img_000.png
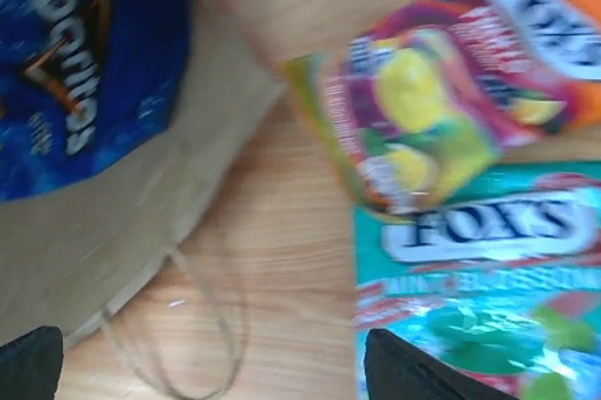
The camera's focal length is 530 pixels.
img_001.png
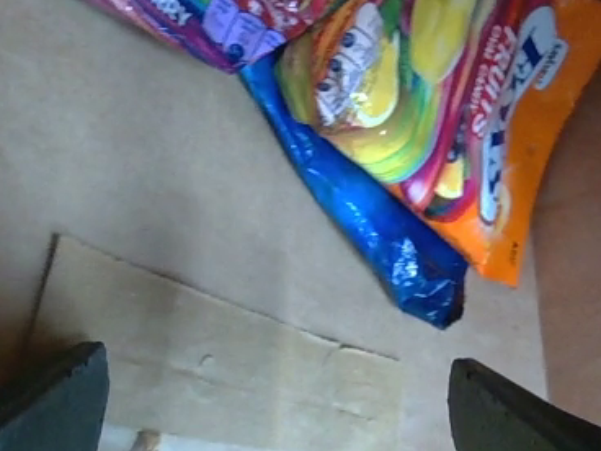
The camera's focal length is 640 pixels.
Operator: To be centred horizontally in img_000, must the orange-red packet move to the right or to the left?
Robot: left
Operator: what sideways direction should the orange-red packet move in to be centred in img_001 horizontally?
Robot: left
